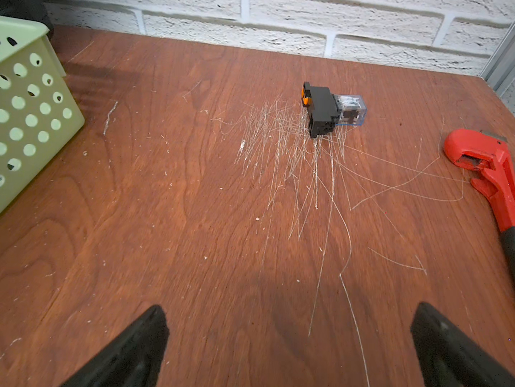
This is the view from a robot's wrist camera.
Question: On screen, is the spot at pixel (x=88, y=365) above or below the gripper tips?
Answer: below

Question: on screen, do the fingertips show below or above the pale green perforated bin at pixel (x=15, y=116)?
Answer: below

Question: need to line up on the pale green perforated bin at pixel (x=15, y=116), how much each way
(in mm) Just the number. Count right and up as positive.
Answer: (-217, 42)

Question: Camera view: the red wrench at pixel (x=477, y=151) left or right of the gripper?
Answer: right

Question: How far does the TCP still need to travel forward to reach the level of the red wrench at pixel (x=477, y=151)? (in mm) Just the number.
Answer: 178

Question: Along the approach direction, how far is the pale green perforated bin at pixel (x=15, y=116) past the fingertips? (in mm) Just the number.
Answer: 127

